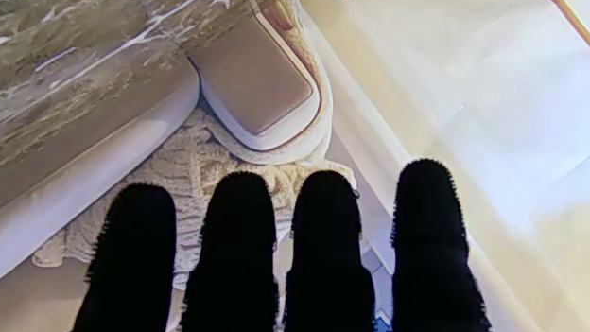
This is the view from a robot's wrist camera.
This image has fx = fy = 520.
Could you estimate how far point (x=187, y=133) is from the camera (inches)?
20.6 inches
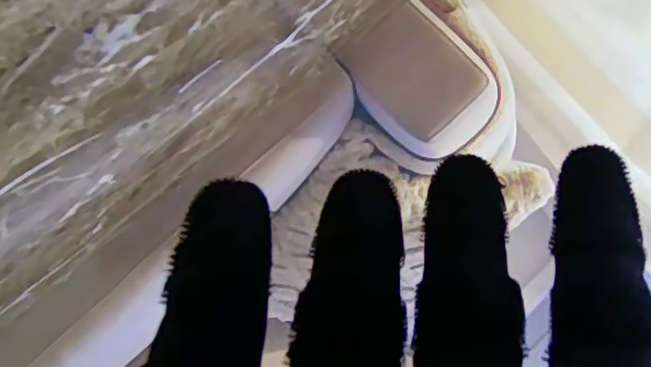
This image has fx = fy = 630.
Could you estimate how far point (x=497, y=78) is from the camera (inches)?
20.1 inches
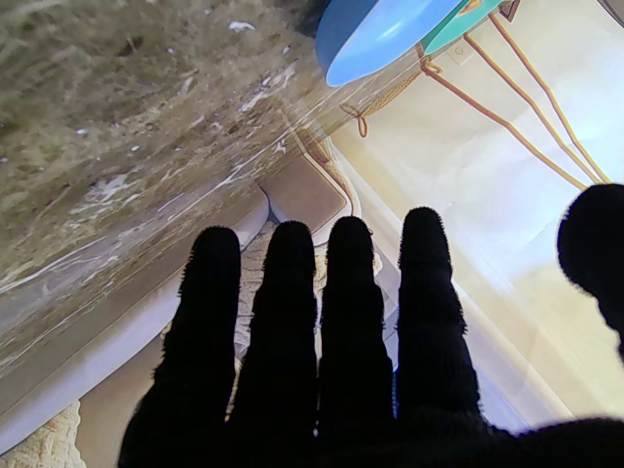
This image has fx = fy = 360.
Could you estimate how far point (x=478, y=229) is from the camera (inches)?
20.3 inches
